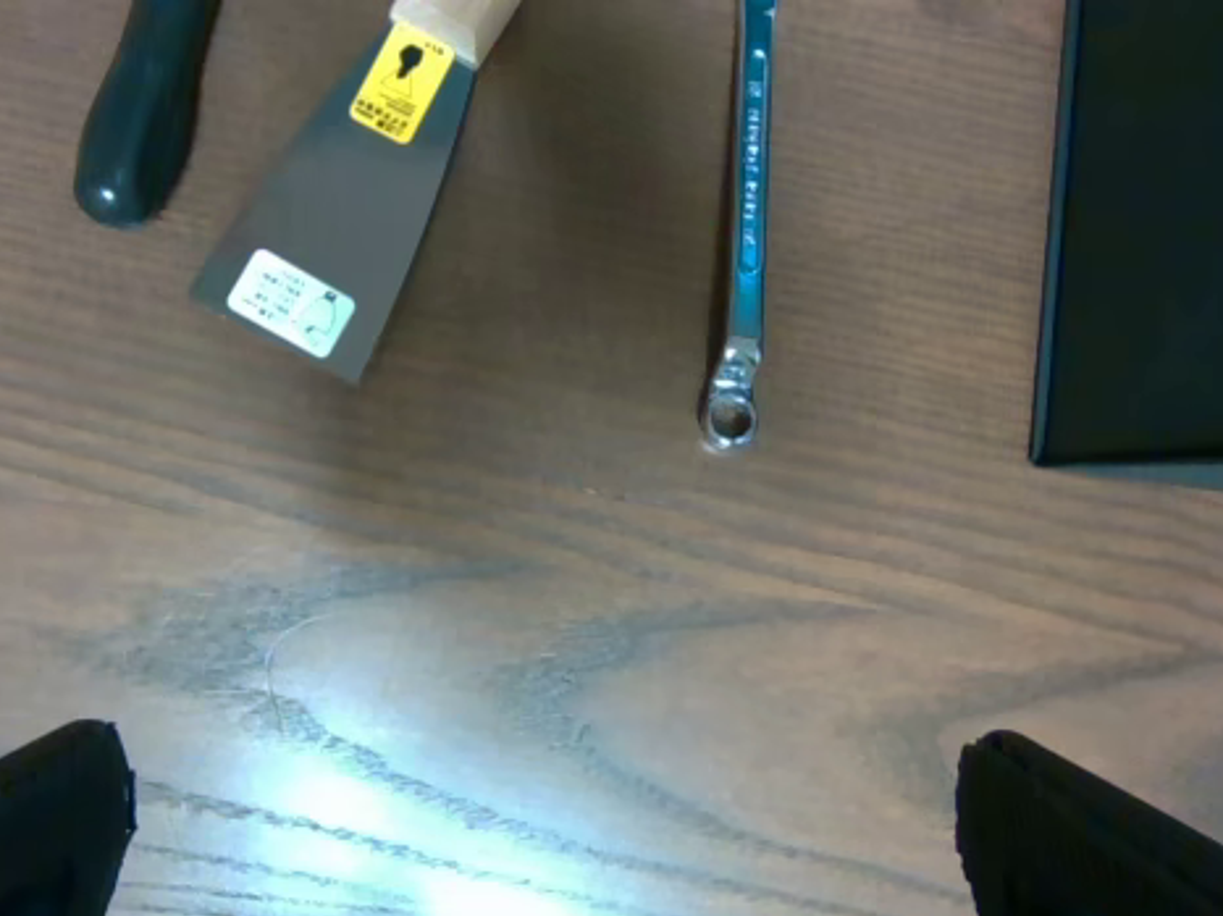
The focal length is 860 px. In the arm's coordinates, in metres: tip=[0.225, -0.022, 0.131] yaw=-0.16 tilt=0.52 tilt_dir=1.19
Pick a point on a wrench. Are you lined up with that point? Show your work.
Wrench: pixel (730, 395)
Where the gripper would land: (481, 623)
Offset right in the picture ≈ 0.068 m
Offset up in the picture ≈ 0.065 m
Picture right, in the arm's axes = (cos(yaw), sin(yaw)) = (cos(-0.16), sin(-0.16)) = (0.987, -0.159)
Picture up, in the arm's axes = (-sin(yaw), cos(yaw)) = (0.159, 0.987)
Move = offset right · picture right + offset up · picture up = 0.068 · (0.987, -0.159) + 0.065 · (0.159, 0.987) = (0.077, 0.053) m
Goal = tip + move = (0.225, -0.022) + (0.077, 0.053) = (0.302, 0.031) m
Length of the move = √(0.077² + 0.053²) = 0.093 m
Lined up (within 0.02 m)? 0.093 ≥ 0.02, so no
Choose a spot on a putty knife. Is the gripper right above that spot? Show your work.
Putty knife: pixel (310, 263)
Where the gripper would land: (481, 623)
Offset right in the picture ≈ -0.047 m
Offset up in the picture ≈ 0.097 m
Picture right, in the arm's axes = (cos(yaw), sin(yaw)) = (cos(-0.16), sin(-0.16)) = (0.987, -0.159)
Picture up, in the arm's axes = (-sin(yaw), cos(yaw)) = (0.159, 0.987)
Move = offset right · picture right + offset up · picture up = -0.047 · (0.987, -0.159) + 0.097 · (0.159, 0.987) = (-0.031, 0.103) m
Goal = tip + move = (0.225, -0.022) + (-0.031, 0.103) = (0.194, 0.081) m
Length of the move = √((-0.031)² + 0.103²) = 0.108 m
Lined up (within 0.02 m)? 0.108 ≥ 0.02, so no
